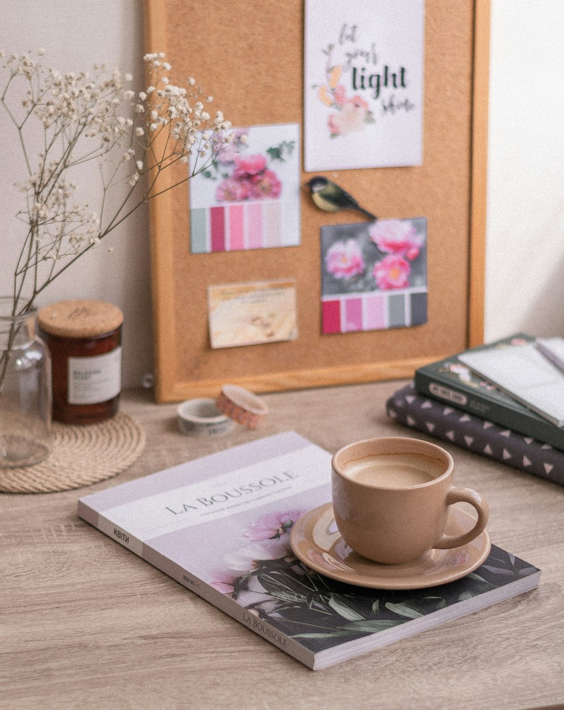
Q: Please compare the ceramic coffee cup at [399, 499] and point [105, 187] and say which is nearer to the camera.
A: The ceramic coffee cup at [399, 499].
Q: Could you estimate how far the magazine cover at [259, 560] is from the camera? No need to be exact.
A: Around 1.0 m.
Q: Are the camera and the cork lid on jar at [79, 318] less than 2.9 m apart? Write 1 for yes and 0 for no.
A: 1
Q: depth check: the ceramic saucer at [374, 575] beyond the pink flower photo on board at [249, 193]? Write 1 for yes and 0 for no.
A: 0
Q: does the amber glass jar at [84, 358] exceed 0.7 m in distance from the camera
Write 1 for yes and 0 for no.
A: 1
